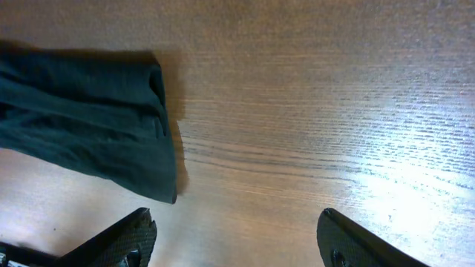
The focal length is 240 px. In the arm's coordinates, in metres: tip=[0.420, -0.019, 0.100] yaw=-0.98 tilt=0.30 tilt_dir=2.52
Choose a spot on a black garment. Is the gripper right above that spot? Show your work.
Black garment: pixel (84, 119)
Going straight down, the gripper lands at: (275, 109)
Error right in the image ≈ -0.178 m
Error up in the image ≈ -0.027 m
Image right, in the arm's axes = (cos(yaw), sin(yaw)) = (cos(-0.98), sin(-0.98)) = (0.557, -0.830)
Image up, in the arm's axes = (-sin(yaw), cos(yaw)) = (0.830, 0.557)
Move = error right * image right + error up * image up = -0.178 * (0.557, -0.830) + (-0.027) * (0.830, 0.557) = (-0.122, 0.133) m
Target = tip + move = (0.420, -0.019) + (-0.122, 0.133) = (0.298, 0.114) m
Length of the move = sqrt((-0.122)^2 + 0.133^2) = 0.180 m
Lined up (within 0.02 m)? 0.180 >= 0.02, so no
